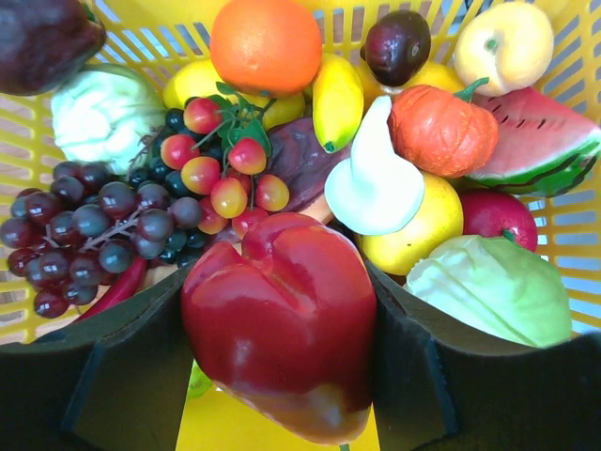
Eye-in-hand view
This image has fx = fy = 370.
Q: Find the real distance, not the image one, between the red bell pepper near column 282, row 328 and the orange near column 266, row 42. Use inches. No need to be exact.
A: 8 in
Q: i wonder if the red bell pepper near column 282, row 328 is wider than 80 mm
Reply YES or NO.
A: NO
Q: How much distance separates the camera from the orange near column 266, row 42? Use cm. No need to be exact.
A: 23 cm
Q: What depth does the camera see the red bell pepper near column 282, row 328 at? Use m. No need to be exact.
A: 0.09 m
